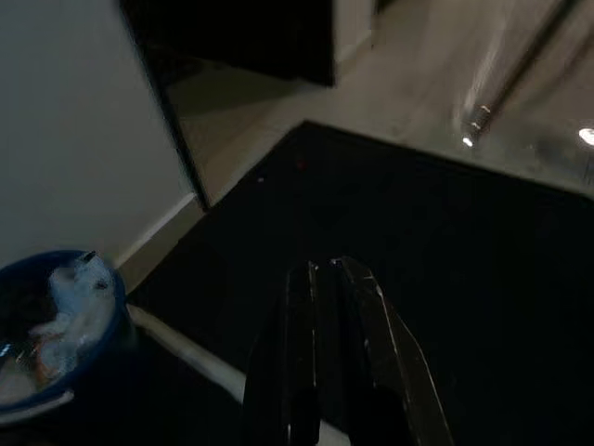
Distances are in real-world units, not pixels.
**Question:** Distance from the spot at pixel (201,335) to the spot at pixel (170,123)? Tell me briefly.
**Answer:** Roughly 503 mm.

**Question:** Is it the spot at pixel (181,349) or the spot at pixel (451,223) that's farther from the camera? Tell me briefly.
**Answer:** The spot at pixel (451,223), it's more distant.

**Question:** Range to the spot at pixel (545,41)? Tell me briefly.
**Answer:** Depth: 946 mm.

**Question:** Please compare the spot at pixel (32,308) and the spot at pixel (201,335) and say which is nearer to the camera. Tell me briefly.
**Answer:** The closer one is the spot at pixel (32,308).

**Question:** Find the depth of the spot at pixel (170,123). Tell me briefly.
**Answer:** About 901 mm from the camera.

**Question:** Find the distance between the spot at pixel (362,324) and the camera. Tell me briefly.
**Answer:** Looks like 74 mm.

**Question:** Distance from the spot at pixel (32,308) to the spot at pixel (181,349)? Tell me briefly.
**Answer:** Approximately 304 mm.

